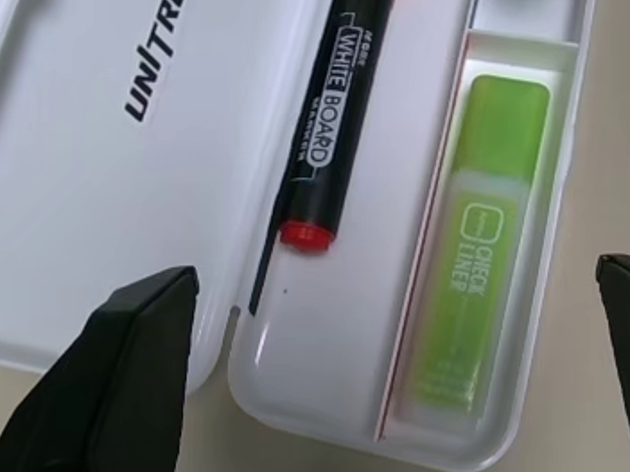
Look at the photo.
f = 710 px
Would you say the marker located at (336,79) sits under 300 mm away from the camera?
Yes.

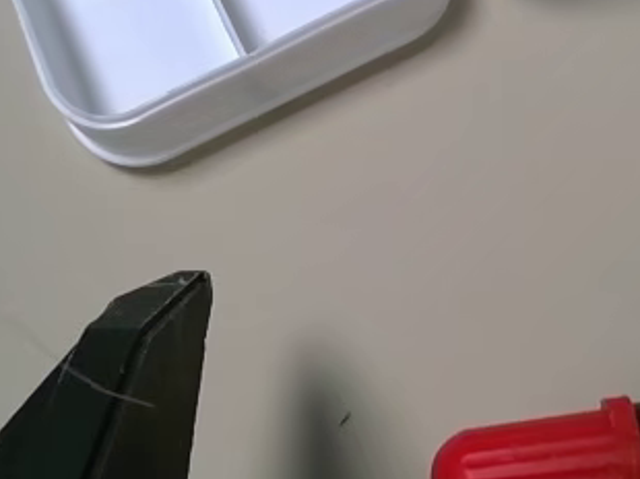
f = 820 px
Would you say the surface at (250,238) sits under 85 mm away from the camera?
No.

